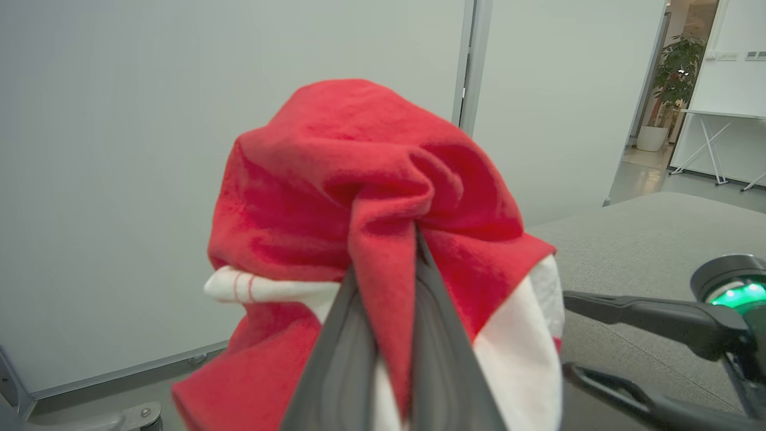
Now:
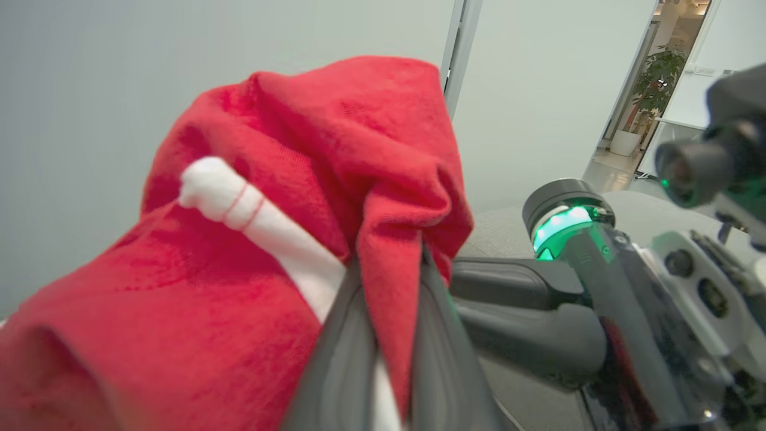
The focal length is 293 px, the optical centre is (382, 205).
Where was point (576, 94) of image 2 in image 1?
[596, 100]
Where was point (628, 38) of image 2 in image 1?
[642, 37]
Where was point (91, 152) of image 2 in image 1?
[133, 212]
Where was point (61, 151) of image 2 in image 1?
[106, 213]
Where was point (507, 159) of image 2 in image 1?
[531, 173]
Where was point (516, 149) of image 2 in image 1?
[540, 162]
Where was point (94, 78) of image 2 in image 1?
[132, 144]
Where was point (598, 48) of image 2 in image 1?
[613, 52]
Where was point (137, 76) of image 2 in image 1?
[171, 137]
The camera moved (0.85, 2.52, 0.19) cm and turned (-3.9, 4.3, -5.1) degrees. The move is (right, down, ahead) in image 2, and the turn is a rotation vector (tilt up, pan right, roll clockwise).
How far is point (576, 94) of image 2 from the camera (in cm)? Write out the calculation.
In image 1: (596, 100)
Lens distortion: small
With the camera's turn undone = (596, 100) rotated by (3.9, -4.3, 5.1) degrees = (578, 101)
Parallax in y = 101 − 94 = 7 px, too small to triangulate
Estimated depth ≈ 105.1 cm
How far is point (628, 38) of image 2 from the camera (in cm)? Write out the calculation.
In image 1: (642, 37)
Lens distortion: too large to triangulate
Estimated depth ≈ 105.0 cm
